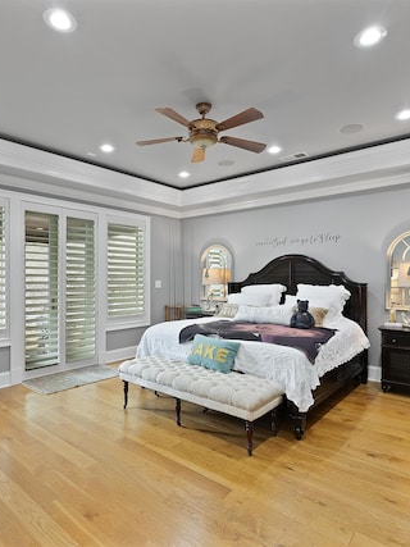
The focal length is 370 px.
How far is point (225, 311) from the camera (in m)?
5.086
